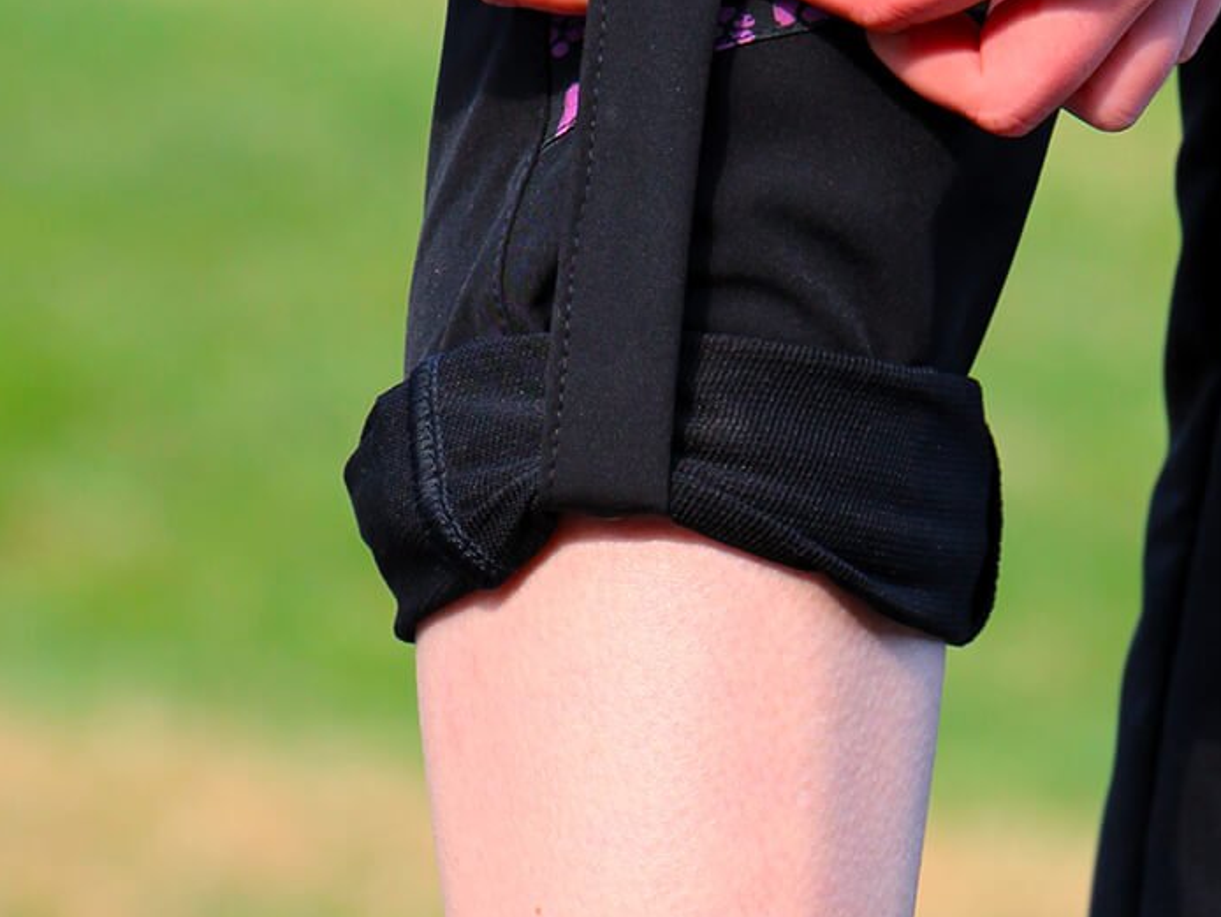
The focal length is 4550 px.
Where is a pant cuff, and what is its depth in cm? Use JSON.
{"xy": [731, 474], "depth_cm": 96.7}
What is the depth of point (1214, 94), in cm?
121.5
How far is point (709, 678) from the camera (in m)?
0.979
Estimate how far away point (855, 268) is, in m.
0.983
